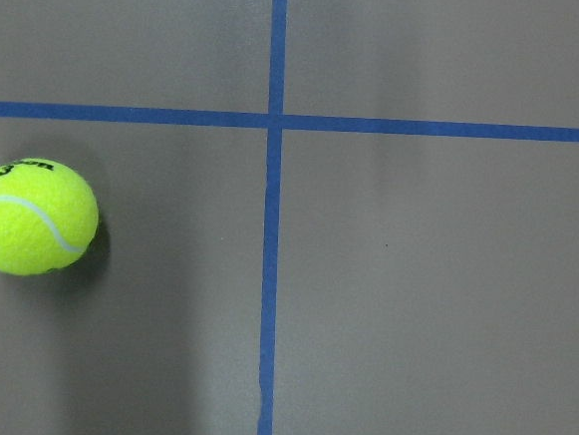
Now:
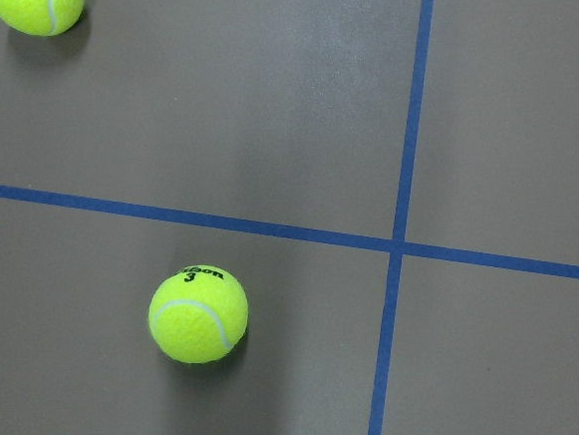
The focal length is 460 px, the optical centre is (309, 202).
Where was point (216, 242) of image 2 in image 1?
[55, 135]
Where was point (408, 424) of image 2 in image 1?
[303, 314]
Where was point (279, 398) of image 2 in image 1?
[156, 305]
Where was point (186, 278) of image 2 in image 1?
[1, 172]
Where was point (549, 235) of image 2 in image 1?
[444, 93]
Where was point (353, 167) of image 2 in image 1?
[214, 29]
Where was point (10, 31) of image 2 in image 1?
out of view
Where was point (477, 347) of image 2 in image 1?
[373, 223]
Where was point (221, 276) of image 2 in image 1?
[50, 168]
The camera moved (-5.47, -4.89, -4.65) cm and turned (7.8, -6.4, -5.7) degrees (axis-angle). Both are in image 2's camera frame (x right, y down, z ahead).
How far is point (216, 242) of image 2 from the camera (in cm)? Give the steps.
In image 1: (55, 135)
Lens distortion: small
With the camera's turn undone = (55, 135) rotated by (-7.8, 6.4, 5.7) degrees = (125, 179)
Parallax in x = 125 - 216 = -91 px
Pixels from centre = 125 - 309 = -184 px
Depth = (focal length · move right - pixels from centre · move ahead) / parallax = (460 · (-5.47) - (-184) · (-4.65)) / (-91) = (-2516.2 - 855.6) / (-91) = -3371.8 / (-91) = 37.1 cm
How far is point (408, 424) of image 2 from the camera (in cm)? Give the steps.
In image 1: (303, 314)
Lens distortion: small
With the camera's turn undone = (303, 314) rotated by (-7.8, 6.4, 5.7) degrees = (341, 385)
Parallax in x = 341 - 408 = -67 px
Pixels from centre = 341 - 309 = 32 px
Depth = (focal length · move right - pixels from centre · move ahead) / parallax = (460 · (-5.47) - 32 · (-4.65)) / (-67) = (-2516.2 - (-148.8)) / (-67) = -2367.4 / (-67) = 35.3 cm
